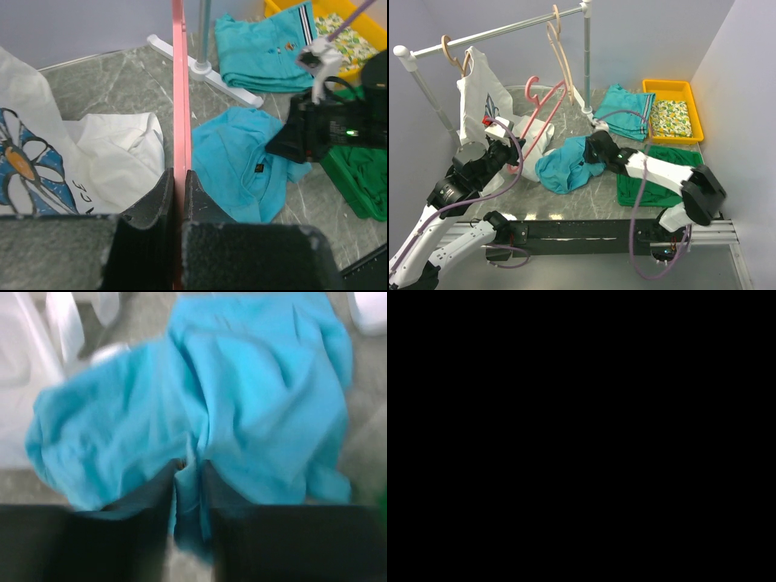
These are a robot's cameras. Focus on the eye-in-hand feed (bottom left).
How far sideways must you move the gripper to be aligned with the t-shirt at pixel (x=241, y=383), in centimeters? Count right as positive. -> +3.5
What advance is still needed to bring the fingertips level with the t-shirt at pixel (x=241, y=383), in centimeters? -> 5.1
